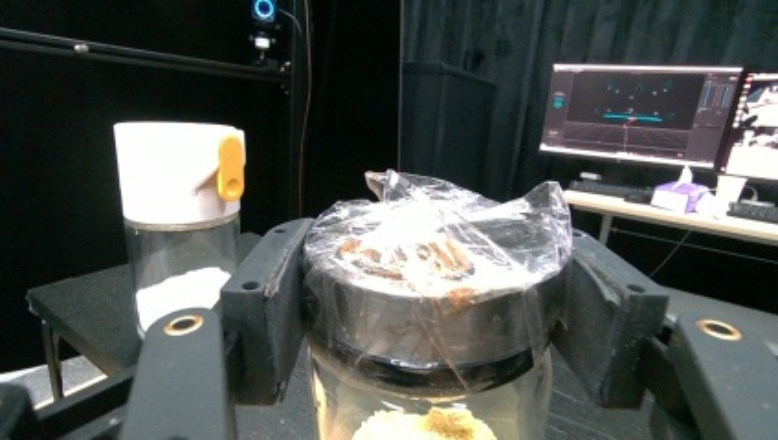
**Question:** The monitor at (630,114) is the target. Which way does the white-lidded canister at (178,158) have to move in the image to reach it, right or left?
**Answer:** right

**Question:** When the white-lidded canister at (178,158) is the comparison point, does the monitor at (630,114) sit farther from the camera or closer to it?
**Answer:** farther

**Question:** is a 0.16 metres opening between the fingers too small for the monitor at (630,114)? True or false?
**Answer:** true

